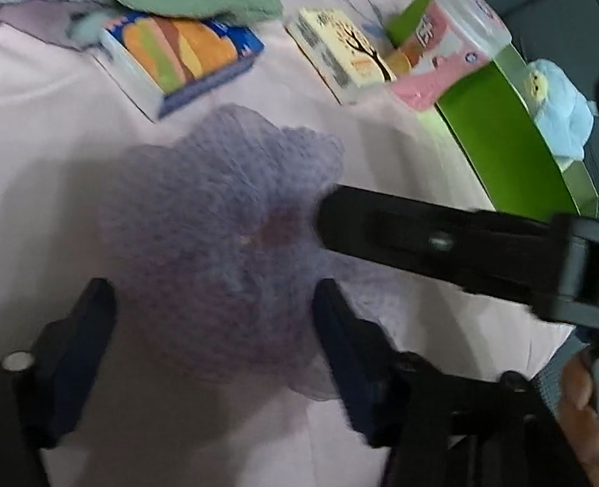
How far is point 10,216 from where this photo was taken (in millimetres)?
111

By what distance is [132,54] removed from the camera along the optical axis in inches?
5.48

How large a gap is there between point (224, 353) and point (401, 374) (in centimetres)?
7.3

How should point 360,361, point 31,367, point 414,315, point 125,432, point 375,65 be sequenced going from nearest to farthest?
point 31,367
point 360,361
point 125,432
point 414,315
point 375,65

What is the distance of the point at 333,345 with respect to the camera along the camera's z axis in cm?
10.0

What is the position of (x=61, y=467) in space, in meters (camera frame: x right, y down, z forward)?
(-0.073, 0.080, 0.096)

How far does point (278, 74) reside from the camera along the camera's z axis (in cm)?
21.9

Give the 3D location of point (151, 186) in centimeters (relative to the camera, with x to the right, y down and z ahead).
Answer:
(-5.3, -2.0, 13.1)

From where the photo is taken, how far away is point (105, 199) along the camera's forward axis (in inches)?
5.27

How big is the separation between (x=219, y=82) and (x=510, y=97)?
0.774 ft

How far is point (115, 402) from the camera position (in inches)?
4.51

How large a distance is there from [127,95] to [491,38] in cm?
24.1

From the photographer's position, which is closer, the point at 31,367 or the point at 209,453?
the point at 31,367

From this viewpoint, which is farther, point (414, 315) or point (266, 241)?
point (414, 315)

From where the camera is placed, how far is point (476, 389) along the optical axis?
0.08 m

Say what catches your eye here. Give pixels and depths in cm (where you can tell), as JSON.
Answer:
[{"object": "pink tub", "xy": [451, 41], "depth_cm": 23.2}, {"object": "colourful packet", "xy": [181, 60], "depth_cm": 14.9}, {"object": "blue plush toy", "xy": [559, 109]}, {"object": "green box", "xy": [501, 128], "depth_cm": 28.3}, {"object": "lilac mesh puff", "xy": [219, 205]}, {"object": "cream tissue pack", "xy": [344, 60], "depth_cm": 22.6}]

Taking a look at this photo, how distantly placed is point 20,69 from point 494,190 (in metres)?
0.35

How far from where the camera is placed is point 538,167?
26.8cm
